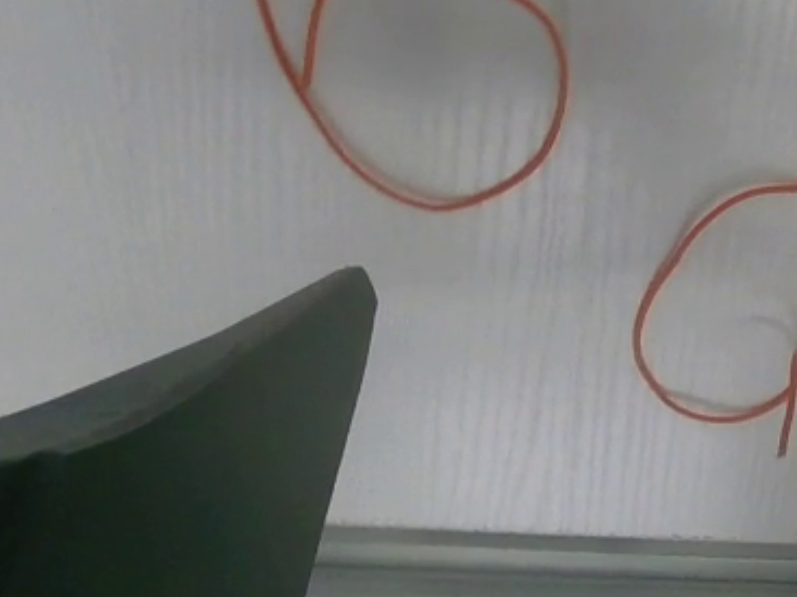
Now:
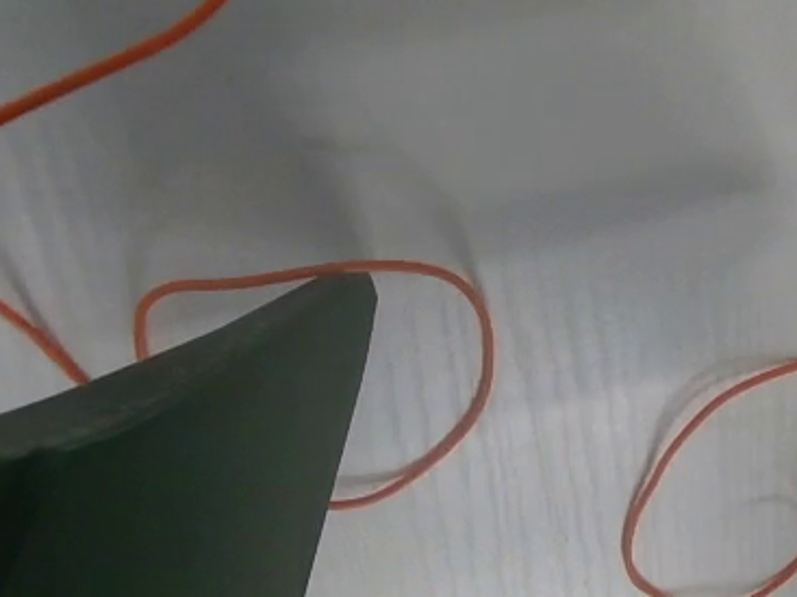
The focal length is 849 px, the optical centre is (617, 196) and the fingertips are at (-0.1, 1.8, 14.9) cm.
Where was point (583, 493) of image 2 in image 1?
[613, 257]
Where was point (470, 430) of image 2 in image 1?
[536, 169]
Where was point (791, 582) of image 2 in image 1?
[768, 416]
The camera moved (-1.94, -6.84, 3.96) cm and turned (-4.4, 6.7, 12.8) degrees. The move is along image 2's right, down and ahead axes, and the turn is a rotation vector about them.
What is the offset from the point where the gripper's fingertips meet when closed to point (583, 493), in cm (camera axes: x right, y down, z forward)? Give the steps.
Match in image 1: (613, 257)
Lens distortion: small
Corrected for the turn = (613, 257) rotated by (4.4, -6.7, -12.8) degrees = (521, 203)
Disparity in y = 203 − 493 = -290 px
Pixels from centre = 203 − 196 = 7 px
Depth = (focal length × move down − pixels from centre × move ahead) ÷ disparity = (849 × (-6.84) − 7 × 3.96) ÷ (-290) = (-5807.16 − 27.72) ÷ (-290) = -5834.88 ÷ (-290) = 20.1 cm
Right of the camera = (x − centre x) × depth ÷ focal length = (583 − 617) × 20.1 ÷ 849 = -0.8 cm
Down from the camera = (y − centre y) × depth ÷ focal length = (493 − 196) × 20.1 ÷ 849 = 7.0 cm
From the fingertips = (right, down, depth) − fingertips = (-0.8, 7.0, 20.1) − (-0.1, 1.8, 14.9) = (-0.7, 5.2, 5.2) cm
Between the fingers? no
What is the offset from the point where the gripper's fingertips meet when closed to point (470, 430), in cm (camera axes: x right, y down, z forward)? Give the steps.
Match in image 1: (536, 169)
Lens distortion: small
Corrected for the turn = (536, 169) rotated by (4.4, -6.7, -12.8) degrees = (423, 133)
Disparity in y = 133 − 430 = -297 px
Pixels from centre = 133 − 196 = -63 px
Depth = (focal length × move down − pixels from centre × move ahead) ÷ disparity = (849 × (-6.84) − (-63) × 3.96) ÷ (-297) = (-5807.16 − (-249.48)) ÷ (-297) = -5557.68 ÷ (-297) = 18.7 cm
Right of the camera = (x − centre x) × depth ÷ focal length = (470 − 617) × 18.7 ÷ 849 = -3.2 cm
Down from the camera = (y − centre y) × depth ÷ focal length = (430 − 196) × 18.7 ÷ 849 = 5.2 cm
From the fingertips = (right, down, depth) − fingertips = (-3.2, 5.2, 18.7) − (-0.1, 1.8, 14.9) = (-3.1, 3.4, 3.8) cm
Between the fingers? no
